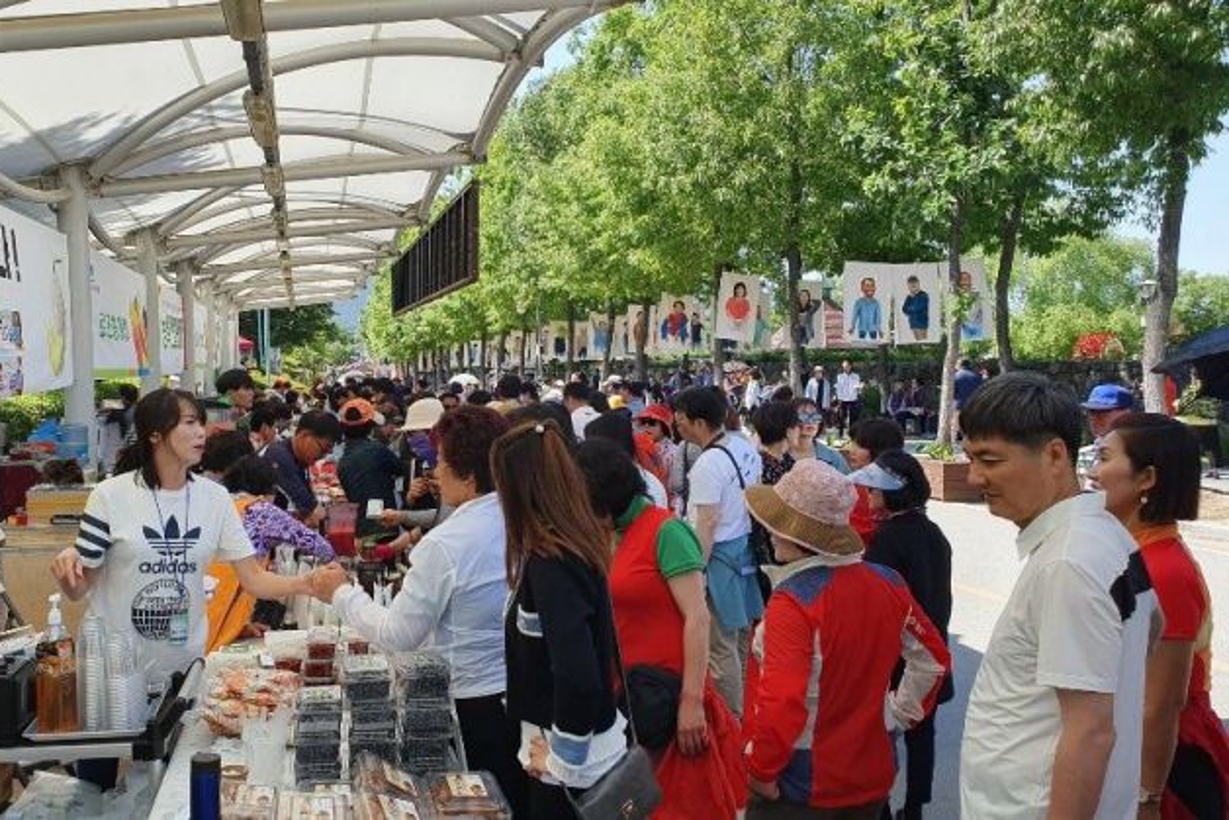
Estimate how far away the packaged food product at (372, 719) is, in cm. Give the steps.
Edges: (348, 717), (396, 717)
Physical size ≈ 14.9 cm
Size in the image = 396 - 348 = 48 px
Focal length ≈ 1210 px
Distance = focal length × physical size / size in the image = 1210 × 14.9 / 48 = 375.6 cm
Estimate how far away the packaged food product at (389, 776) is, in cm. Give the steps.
Edges: (351, 772), (416, 784)
Physical size ≈ 19.5 cm
Size in the image = √((416 - 351)² + (784 - 772)²) = 66 px
Distance = focal length × physical size / size in the image = 1210 × 19.5 / 66 = 357.5 cm
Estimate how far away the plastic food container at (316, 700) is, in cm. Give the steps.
Edges: (296, 701), (343, 699)
Physical size ≈ 14.4 cm
Size in the image = √((343 - 296)² + (701 - 699)²) = 47 px
Distance = focal length × physical size / size in the image = 1210 × 14.4 / 47 = 370.7 cm
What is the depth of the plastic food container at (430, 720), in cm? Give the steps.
Edges: (399, 720), (454, 720)
Physical size ≈ 16.9 cm
Size in the image = 454 - 399 = 55 px
Distance = focal length × physical size / size in the image = 1210 × 16.9 / 55 = 371.8 cm
